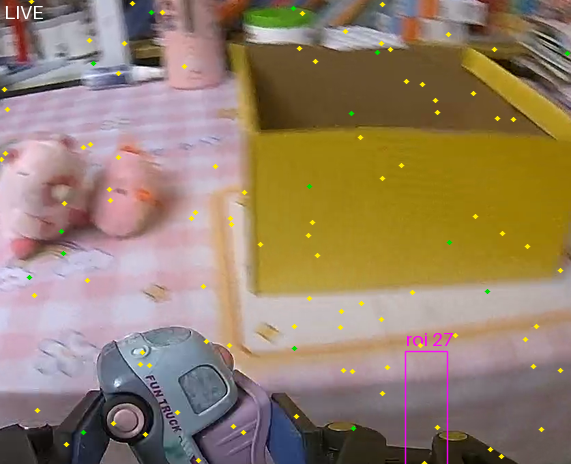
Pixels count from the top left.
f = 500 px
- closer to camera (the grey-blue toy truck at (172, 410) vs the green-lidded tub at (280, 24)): the grey-blue toy truck
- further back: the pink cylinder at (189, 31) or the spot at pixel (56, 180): the pink cylinder at (189, 31)
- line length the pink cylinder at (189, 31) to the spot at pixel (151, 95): 10.6cm
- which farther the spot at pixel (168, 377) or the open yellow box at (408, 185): the open yellow box at (408, 185)
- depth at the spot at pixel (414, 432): 31.2cm
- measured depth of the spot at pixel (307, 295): 34.3cm
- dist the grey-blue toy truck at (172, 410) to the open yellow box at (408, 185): 21.9cm
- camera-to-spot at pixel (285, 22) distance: 65.4cm
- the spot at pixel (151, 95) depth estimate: 67.7cm
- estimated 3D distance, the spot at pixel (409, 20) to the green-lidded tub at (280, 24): 26.1cm
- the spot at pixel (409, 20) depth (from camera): 78.3cm
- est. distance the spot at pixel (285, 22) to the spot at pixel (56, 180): 43.7cm
